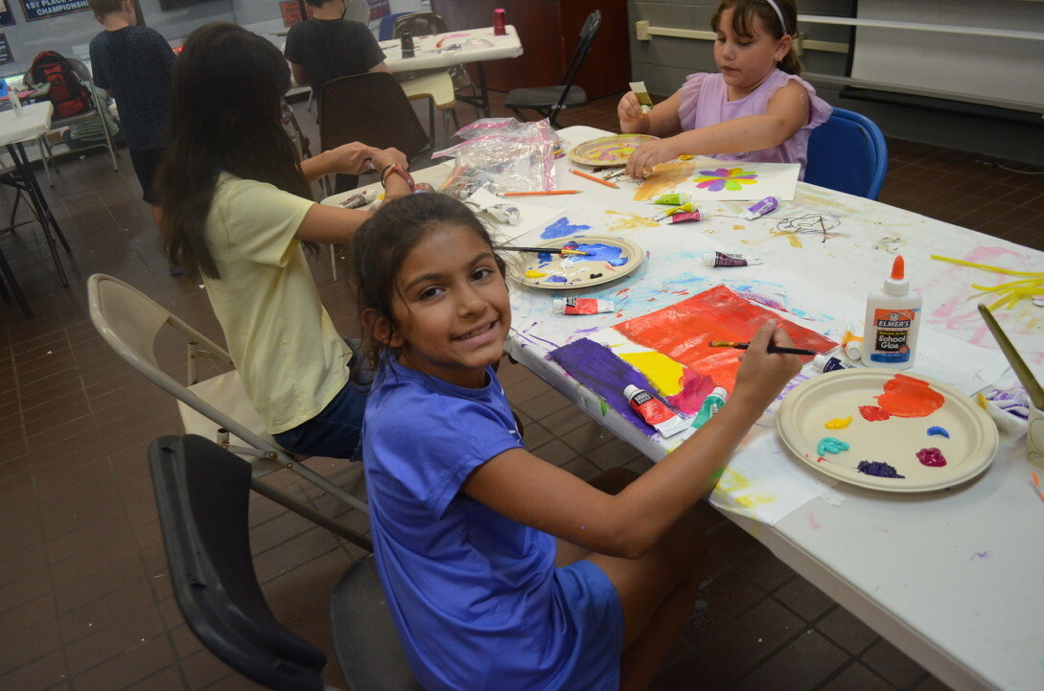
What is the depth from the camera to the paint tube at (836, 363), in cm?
120.2
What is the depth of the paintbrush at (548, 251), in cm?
171.1
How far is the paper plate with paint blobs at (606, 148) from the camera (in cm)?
238.1
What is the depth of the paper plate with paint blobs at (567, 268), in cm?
166.0
